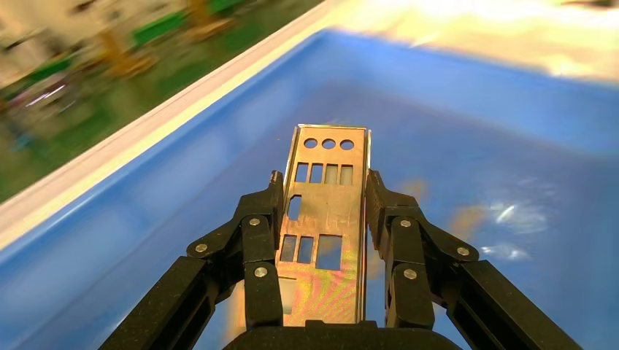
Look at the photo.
silver plate (x, y): (325,219)
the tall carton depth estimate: not in this picture
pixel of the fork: not visible
the point at (144,334) depth estimate: 75 mm
